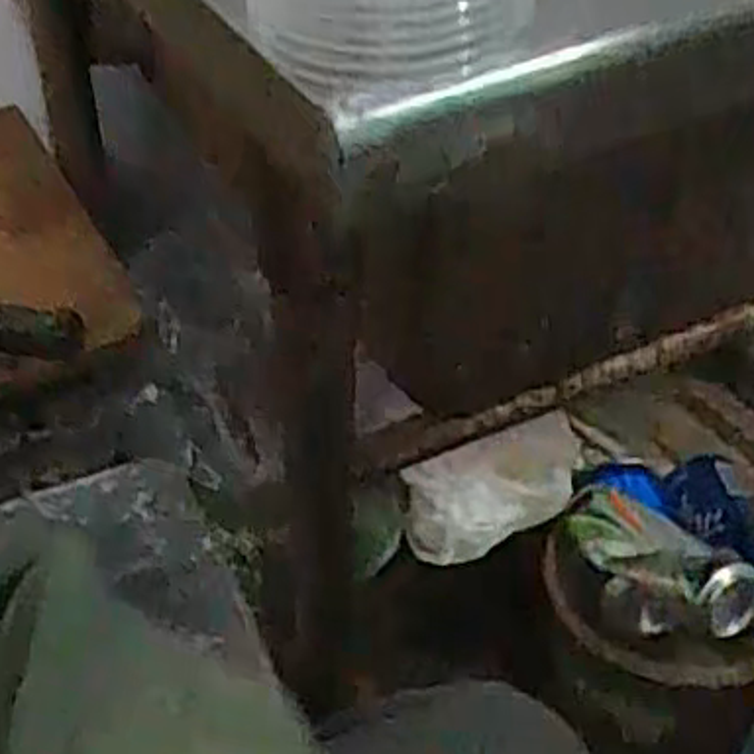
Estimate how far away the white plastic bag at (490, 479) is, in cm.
92.8
